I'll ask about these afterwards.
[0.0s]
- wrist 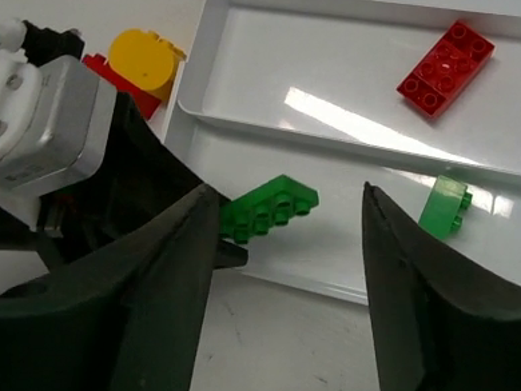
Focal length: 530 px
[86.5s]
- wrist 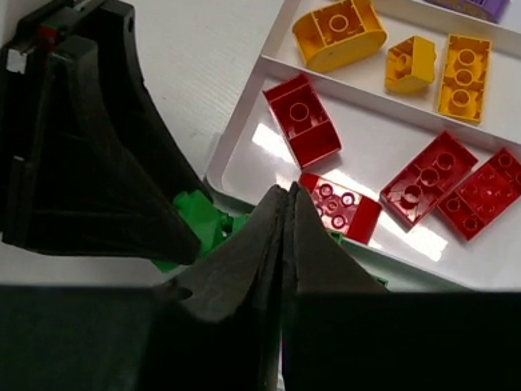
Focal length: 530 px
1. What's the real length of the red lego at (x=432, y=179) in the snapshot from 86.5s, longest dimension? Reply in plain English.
67 millimetres, roughly.
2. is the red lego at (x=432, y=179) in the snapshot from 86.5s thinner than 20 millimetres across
no
